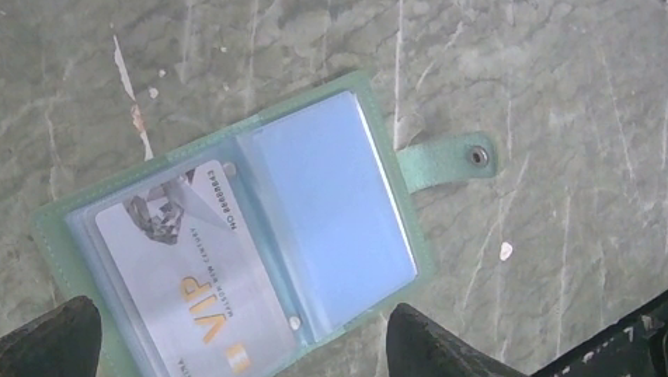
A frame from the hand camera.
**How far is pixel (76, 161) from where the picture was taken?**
Approximately 8.5 inches.

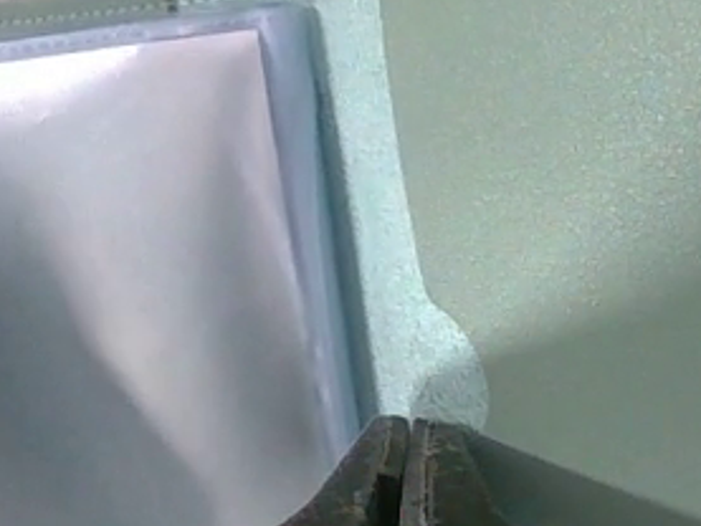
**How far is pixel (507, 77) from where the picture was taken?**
Approximately 4.9 inches.

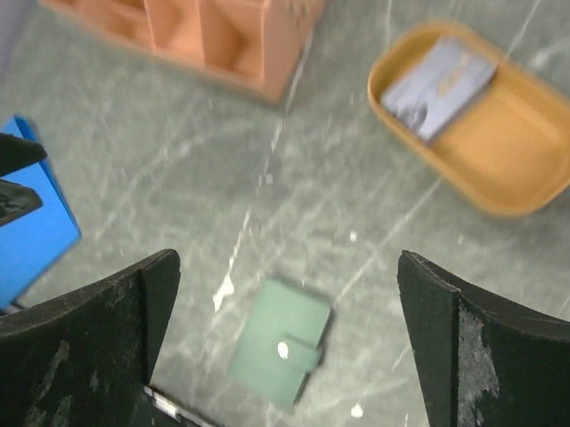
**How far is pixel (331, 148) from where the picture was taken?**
Approximately 15.9 inches.

